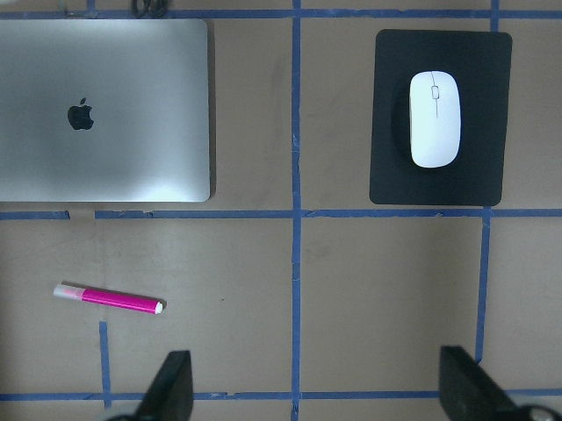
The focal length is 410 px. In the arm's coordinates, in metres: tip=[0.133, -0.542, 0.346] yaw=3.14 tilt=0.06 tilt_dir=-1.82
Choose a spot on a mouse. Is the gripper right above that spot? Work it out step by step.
Mouse: at (434, 91)
Spot straight below the gripper: (291, 247)
Gap right in the image ≈ 0.166 m
Gap up in the image ≈ 0.178 m
Image right, in the arm's axes = (cos(yaw), sin(yaw)) = (cos(3.14), sin(3.14)) = (-1.000, 0.002)
Image up, in the arm's axes = (-sin(yaw), cos(yaw)) = (-0.002, -1.000)
Move = gap right × image right + gap up × image up = 0.166 × (-1.000, 0.002) + 0.178 × (-0.002, -1.000) = (-0.166, -0.178) m
New position = tip + move = (0.133, -0.542) + (-0.166, -0.178) = (-0.033, -0.720) m
Distance to move = √((-0.166)² + (-0.178)²) = 0.243 m
Lined up (within 0.02 m)? 0.243 ≥ 0.02, so no
